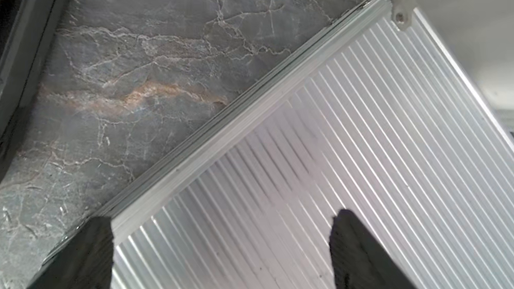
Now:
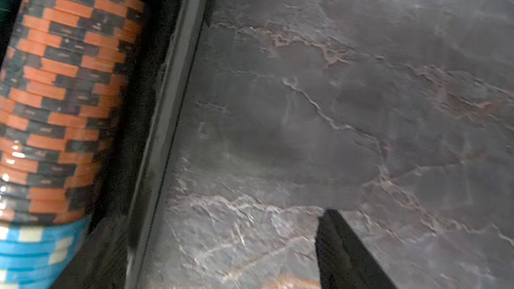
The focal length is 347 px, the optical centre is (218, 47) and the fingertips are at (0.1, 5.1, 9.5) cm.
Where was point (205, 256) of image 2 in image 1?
[90, 69]
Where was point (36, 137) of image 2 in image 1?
out of view
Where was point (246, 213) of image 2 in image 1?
[123, 39]
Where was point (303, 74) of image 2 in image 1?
out of view
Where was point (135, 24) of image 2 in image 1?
out of view
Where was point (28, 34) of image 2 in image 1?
out of view
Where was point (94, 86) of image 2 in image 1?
out of view
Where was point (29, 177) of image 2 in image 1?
out of view
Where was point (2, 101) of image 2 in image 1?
out of view
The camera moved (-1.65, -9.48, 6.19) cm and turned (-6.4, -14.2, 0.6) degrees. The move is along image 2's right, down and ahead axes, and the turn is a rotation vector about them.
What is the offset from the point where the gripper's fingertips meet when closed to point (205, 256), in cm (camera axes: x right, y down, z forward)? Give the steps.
In image 1: (90, 69)
Lens distortion: small
Corrected for the turn = (90, 69) rotated by (6.4, 14.2, -0.6) degrees = (181, 31)
Parallax in y = 31 − 256 = -225 px
Pixels from centre = 31 − 47 = -16 px
Depth = (focal length × move down − pixels from centre × move ahead) / parallax = (347 × (-9.48) − (-16) × 6.19) / (-225) = (-3289.56 − (-99.04)) / (-225) = -3190.52 / (-225) = 14.2 cm
Right of the camera ≈ -0.5 cm
Down from the camera ≈ 8.0 cm
Offset = (right, down, depth) − fingertips = (-0.5, 8.0, 14.2) − (0.1, 5.1, 9.5) = (-0.6, 2.9, 4.7) cm
Between the fingers? no
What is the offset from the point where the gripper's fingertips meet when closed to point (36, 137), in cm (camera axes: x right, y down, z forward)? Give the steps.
In image 1: out of view, so can't triangulate
Estimated depth ≈ 10.0 cm
Right of the camera ≈ -5.2 cm
Down from the camera ≈ 2.4 cm
Offset = (right, down, depth) − fingertips = (-5.2, 2.4, 10.0) − (0.1, 5.1, 9.5) = (-5.3, -2.7, 0.5) cm
Between the fingers? no
